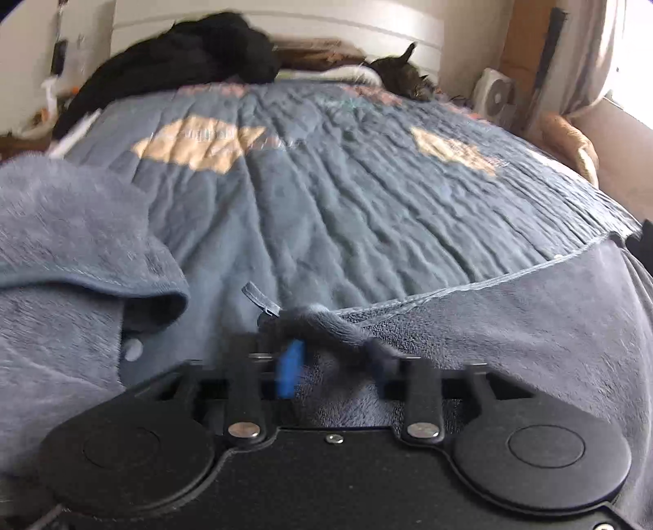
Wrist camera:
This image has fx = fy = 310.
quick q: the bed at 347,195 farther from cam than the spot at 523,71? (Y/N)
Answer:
N
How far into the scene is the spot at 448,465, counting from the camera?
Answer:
roughly 50 mm
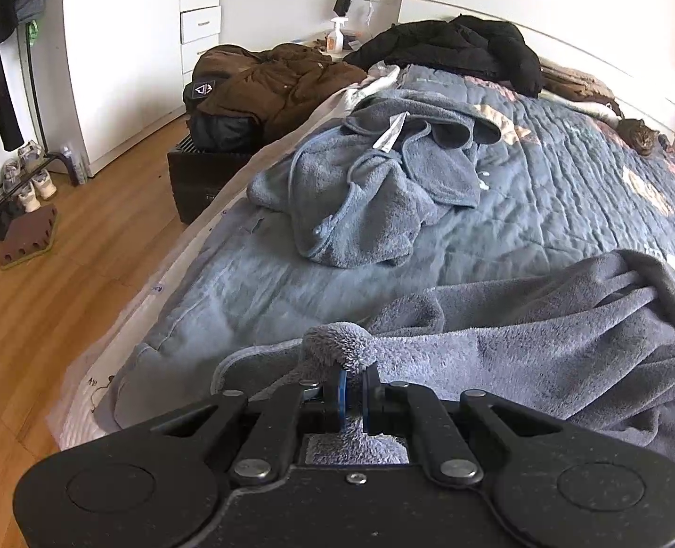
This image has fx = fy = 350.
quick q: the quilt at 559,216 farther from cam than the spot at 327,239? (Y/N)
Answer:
Y
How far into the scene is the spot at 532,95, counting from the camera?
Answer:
roughly 1113 mm
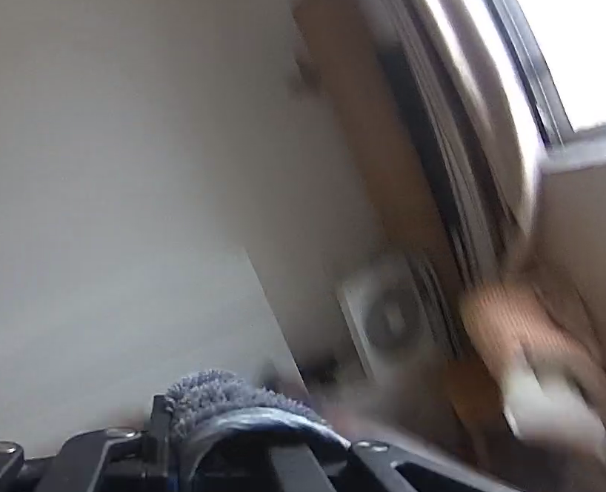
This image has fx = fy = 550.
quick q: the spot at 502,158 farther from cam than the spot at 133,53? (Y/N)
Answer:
N
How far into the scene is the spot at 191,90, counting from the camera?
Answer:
roughly 1859 mm
